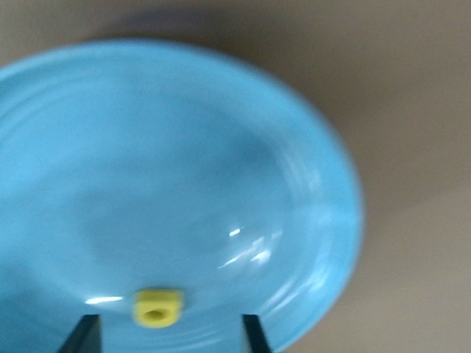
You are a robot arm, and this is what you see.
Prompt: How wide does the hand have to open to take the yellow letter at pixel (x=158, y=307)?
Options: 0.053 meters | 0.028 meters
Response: 0.028 meters

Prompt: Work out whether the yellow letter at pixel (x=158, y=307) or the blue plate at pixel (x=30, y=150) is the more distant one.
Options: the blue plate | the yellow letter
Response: the yellow letter

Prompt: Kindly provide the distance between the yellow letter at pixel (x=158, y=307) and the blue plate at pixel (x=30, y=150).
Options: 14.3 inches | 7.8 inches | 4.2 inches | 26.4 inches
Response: 4.2 inches

